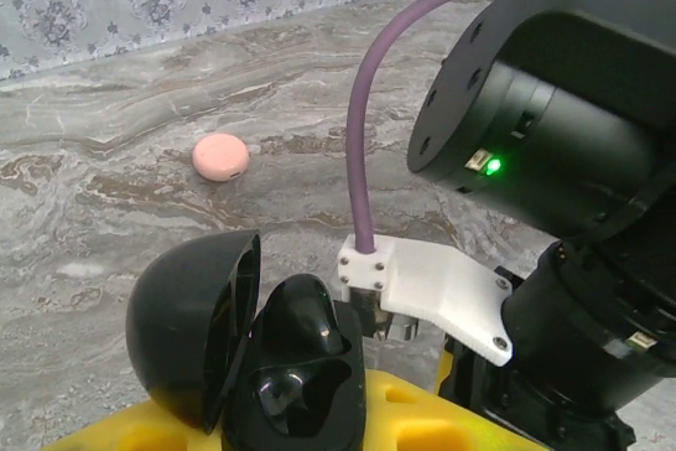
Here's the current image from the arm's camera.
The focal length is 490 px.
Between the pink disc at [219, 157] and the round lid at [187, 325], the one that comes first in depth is the round lid.
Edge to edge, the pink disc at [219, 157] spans 0.05 m.
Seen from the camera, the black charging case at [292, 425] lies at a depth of 0.07 m.
